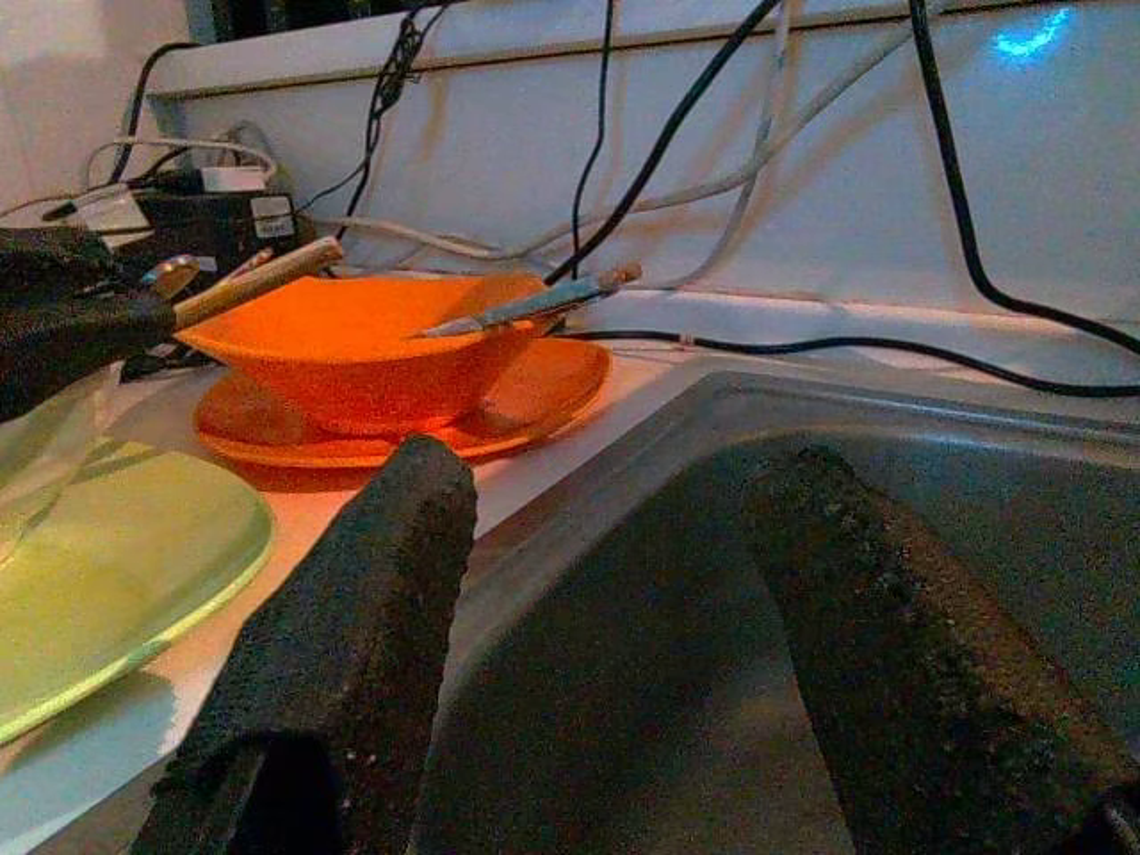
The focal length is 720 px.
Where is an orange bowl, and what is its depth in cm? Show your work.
Location: (378, 392)
Edge pixels: (218, 358), (519, 353)
Apparent size = √((519 - 218)² + (358 - 353)²) = 301 px
Actual size ≈ 12.1 cm
Distance = focal length · actual size / apparent size = 720 · 12.1 / 301 = 28.9 cm
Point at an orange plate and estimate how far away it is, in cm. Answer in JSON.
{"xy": [553, 382], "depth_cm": 38.0}
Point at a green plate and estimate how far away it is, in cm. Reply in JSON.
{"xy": [155, 535], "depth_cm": 22.3}
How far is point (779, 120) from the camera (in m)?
0.403
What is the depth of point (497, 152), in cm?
51.7
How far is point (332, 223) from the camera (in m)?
0.617
